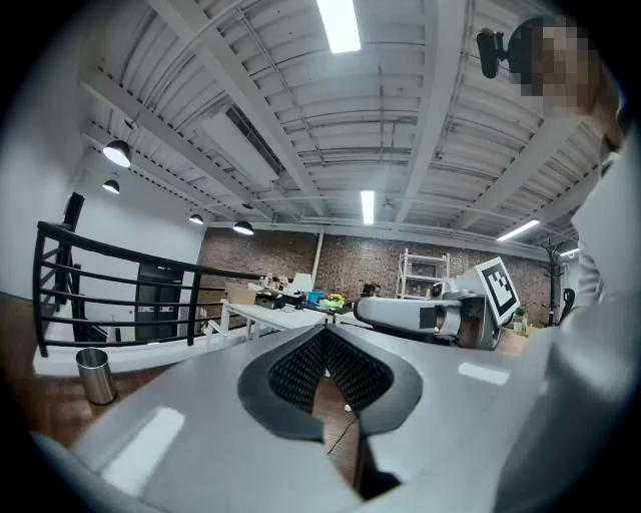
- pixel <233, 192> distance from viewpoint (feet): 10.7
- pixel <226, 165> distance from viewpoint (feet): 8.9
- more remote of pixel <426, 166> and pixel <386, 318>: pixel <426, 166>
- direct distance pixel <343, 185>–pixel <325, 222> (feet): 4.4
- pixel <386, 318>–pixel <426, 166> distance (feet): 7.4
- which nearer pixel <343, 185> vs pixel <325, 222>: pixel <343, 185>
